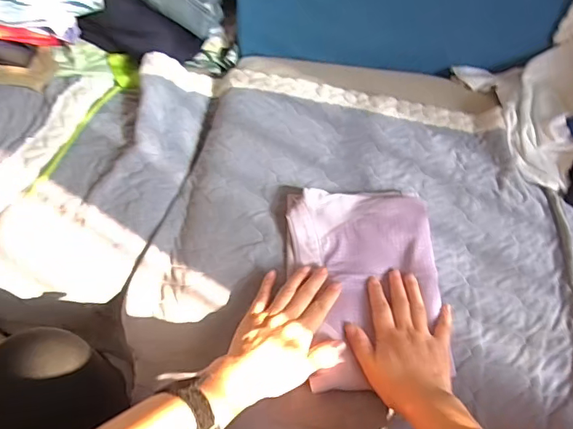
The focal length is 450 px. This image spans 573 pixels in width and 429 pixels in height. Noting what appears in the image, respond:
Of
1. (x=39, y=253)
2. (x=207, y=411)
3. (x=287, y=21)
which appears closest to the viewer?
(x=207, y=411)

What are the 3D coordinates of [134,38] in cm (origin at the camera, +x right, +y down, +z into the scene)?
(-26.3, -30.6, 78.2)

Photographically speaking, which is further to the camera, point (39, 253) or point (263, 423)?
point (39, 253)

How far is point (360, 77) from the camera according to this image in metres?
0.850

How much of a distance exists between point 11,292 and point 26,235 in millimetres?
79

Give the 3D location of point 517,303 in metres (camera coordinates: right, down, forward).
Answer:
(0.301, 0.116, 0.579)

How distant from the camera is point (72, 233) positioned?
24.21 inches

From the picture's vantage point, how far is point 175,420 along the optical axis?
0.364 meters

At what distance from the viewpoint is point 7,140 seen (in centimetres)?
68.1

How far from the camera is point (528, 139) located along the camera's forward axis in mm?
717

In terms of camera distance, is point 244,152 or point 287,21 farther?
point 287,21

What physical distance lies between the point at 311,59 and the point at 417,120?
246 mm

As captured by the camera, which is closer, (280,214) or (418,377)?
(418,377)

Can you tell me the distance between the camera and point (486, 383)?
0.521 metres

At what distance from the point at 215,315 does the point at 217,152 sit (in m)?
0.264

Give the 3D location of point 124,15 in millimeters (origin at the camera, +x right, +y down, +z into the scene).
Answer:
(-272, -334, 756)

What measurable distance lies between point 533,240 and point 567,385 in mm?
200

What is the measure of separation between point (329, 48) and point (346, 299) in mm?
504

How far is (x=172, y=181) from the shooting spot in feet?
2.217

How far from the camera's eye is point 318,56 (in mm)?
848

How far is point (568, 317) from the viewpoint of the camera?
1.864ft

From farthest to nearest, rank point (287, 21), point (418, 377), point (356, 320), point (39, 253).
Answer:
point (287, 21), point (39, 253), point (356, 320), point (418, 377)

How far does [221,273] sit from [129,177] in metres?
0.209
